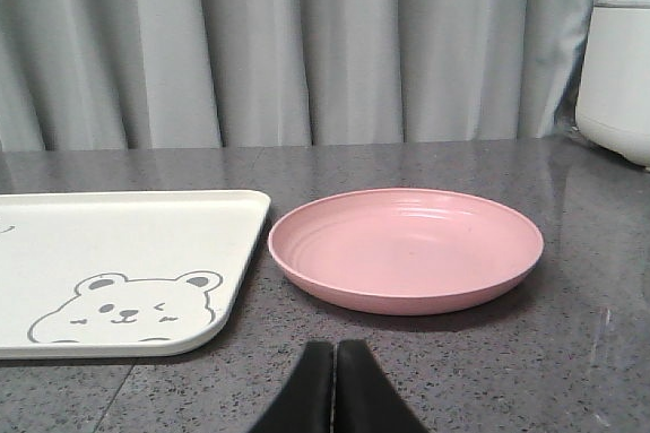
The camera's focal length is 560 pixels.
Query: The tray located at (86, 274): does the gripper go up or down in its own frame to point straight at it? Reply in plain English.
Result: To aim directly at the tray located at (86, 274), the end effector must shift, in its own frame, down.
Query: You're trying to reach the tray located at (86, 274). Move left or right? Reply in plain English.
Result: From what I can see, left.
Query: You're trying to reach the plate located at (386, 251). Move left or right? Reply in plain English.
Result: From what I can see, right.
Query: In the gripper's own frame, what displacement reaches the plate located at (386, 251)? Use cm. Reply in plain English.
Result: It's 4.2 centimetres to the right, 9.3 centimetres down and 30.6 centimetres forward in the gripper's frame.
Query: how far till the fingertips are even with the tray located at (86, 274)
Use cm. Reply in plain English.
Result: 28.8 centimetres in the pointing direction.
